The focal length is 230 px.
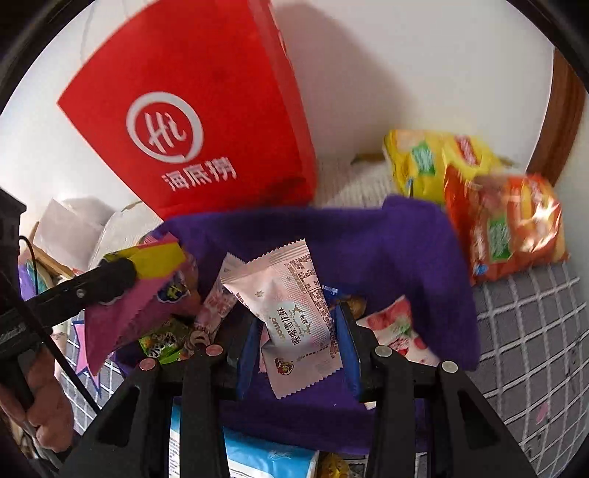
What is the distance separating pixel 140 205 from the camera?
1.264ft

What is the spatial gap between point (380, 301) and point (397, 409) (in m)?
0.145

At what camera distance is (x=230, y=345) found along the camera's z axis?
0.080m

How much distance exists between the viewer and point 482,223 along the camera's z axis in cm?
15.6

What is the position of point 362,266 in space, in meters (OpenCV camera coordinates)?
(0.060, 0.016, 0.207)

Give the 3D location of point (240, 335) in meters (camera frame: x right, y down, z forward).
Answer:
(-0.024, 0.035, 0.087)

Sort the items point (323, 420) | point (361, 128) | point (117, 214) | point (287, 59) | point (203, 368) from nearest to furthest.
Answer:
point (203, 368) < point (323, 420) < point (287, 59) < point (361, 128) < point (117, 214)

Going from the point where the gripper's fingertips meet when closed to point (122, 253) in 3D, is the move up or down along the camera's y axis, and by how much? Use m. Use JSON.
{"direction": "up", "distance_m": 0.035}

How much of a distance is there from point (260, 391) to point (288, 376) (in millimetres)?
92

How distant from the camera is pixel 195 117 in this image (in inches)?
5.95

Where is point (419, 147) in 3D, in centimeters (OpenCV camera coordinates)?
(13.6, -11.7, 21.1)

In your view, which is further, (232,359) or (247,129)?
(247,129)

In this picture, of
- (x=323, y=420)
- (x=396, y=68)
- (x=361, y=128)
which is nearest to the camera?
(x=323, y=420)

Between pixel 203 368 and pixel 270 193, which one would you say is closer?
pixel 203 368

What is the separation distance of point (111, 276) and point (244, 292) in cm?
8.2

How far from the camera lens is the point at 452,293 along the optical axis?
15.0cm

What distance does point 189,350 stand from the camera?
0.185m

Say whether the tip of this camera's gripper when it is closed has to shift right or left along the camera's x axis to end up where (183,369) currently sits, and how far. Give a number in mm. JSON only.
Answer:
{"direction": "left", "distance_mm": 44}

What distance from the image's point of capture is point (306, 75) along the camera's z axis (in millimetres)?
219

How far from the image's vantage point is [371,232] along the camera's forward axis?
0.210 m

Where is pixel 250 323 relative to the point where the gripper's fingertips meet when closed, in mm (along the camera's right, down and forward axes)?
(-23, -4, -34)

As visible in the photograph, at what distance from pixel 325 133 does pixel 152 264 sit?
0.913 feet

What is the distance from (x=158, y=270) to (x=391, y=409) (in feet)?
0.469

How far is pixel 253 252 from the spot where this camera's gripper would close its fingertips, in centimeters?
13.1

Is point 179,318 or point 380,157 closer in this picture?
point 179,318

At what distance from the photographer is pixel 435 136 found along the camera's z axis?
0.215m

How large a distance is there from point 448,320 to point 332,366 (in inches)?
4.09
